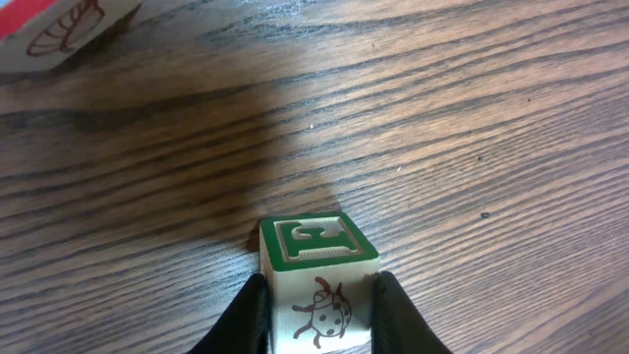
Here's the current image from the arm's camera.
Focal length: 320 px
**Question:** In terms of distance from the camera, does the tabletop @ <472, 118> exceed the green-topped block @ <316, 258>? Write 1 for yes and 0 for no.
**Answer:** 1

